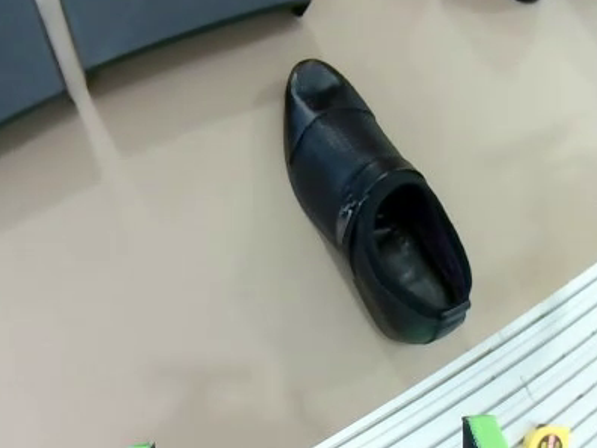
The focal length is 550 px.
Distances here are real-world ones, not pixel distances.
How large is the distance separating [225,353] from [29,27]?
1.083 feet

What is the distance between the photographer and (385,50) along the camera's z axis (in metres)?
0.55

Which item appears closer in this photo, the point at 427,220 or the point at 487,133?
the point at 427,220

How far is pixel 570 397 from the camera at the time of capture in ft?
2.06

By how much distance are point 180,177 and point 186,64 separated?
0.12 m

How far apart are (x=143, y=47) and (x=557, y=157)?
1.409 ft

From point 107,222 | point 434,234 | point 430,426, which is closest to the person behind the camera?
point 434,234

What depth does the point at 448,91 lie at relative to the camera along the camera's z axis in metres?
0.55

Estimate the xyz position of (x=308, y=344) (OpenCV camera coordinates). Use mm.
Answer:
(8, 103, 461)

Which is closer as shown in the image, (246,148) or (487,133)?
(246,148)

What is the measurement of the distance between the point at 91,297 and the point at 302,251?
7.41 inches

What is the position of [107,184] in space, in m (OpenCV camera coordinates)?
(-0.170, -0.038, 0.472)

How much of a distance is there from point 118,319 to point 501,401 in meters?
0.46

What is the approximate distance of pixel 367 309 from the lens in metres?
0.47

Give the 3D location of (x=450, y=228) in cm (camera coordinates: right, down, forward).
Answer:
(11.7, 0.2, 41.5)

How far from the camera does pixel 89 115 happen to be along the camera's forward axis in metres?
0.49

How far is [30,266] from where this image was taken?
444mm

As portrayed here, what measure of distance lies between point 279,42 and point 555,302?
466 mm

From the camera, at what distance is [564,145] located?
55.5 cm

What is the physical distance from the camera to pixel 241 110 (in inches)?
20.00

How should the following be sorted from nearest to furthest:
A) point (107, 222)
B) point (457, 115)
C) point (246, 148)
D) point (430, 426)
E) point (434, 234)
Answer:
point (434, 234) < point (107, 222) < point (246, 148) < point (457, 115) < point (430, 426)

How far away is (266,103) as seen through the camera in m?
0.51

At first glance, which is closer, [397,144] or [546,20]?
[397,144]
